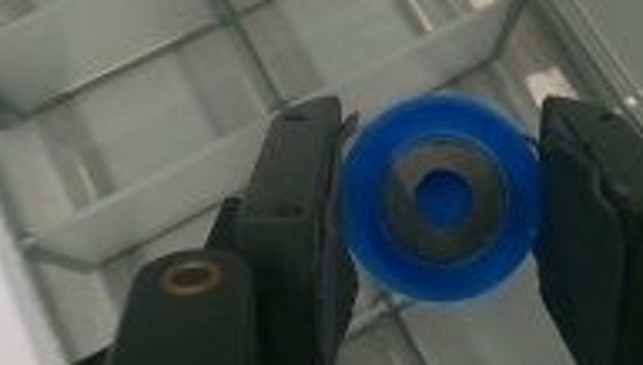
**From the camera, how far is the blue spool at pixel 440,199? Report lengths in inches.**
3.6 inches.

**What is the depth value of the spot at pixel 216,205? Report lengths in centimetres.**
20.4 centimetres.

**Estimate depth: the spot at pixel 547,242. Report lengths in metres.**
0.089 metres.

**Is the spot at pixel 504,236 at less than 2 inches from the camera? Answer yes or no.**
No.

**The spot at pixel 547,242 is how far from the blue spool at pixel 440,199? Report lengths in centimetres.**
1.4 centimetres.

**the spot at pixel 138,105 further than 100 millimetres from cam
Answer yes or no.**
Yes.

